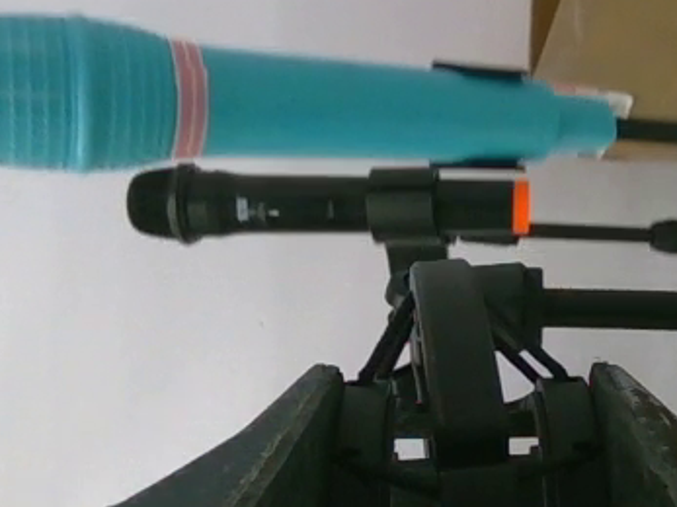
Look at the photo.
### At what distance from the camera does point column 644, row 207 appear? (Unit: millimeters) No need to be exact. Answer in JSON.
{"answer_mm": 792}

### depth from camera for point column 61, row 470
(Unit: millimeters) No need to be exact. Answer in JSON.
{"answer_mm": 834}

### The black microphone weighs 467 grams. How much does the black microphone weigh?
The black microphone weighs 467 grams.

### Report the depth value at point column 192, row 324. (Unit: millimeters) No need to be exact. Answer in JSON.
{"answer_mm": 826}

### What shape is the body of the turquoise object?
It is long and round, tapering toward one end.

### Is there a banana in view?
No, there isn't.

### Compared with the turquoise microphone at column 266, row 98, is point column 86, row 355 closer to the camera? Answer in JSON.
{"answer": false}

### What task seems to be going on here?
Handling a microphone

